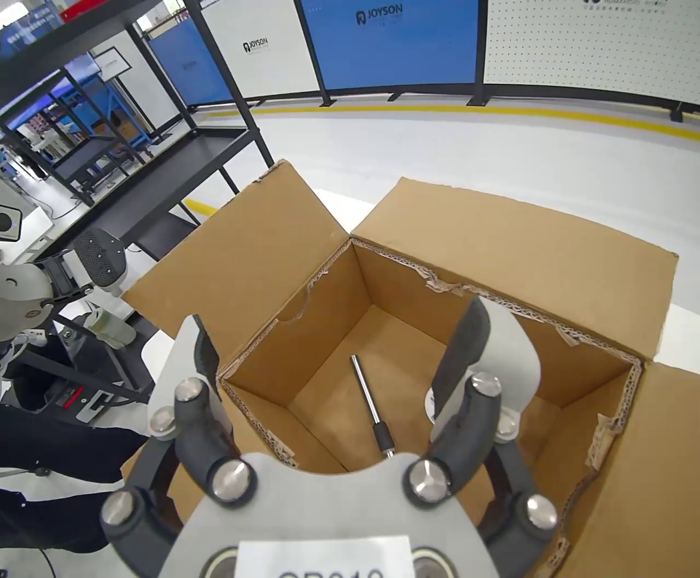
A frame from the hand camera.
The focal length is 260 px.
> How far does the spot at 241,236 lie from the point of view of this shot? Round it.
0.29 m
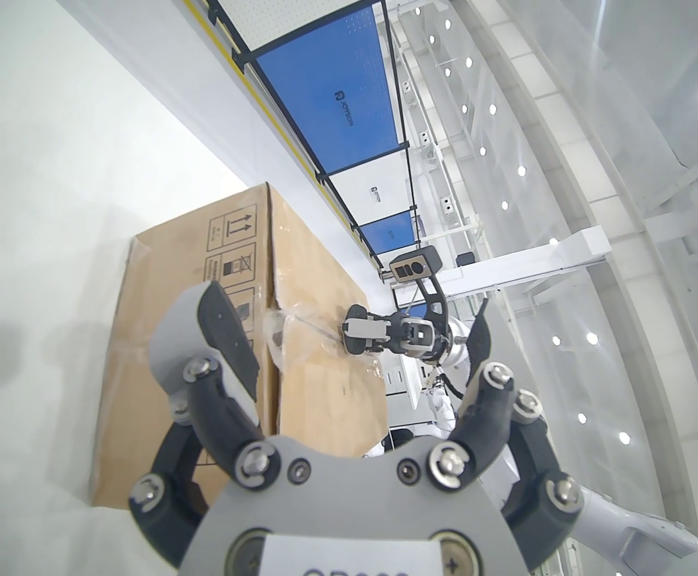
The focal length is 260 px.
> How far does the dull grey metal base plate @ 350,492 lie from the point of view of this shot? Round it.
0.05 m
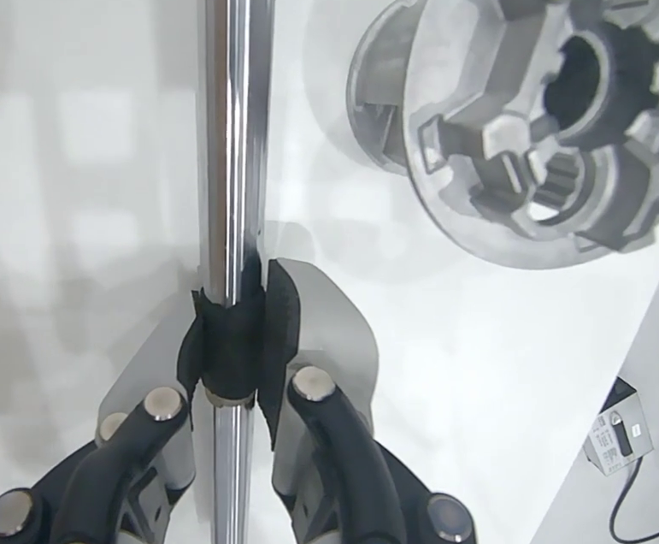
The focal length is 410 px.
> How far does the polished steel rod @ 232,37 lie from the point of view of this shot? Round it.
0.08 m
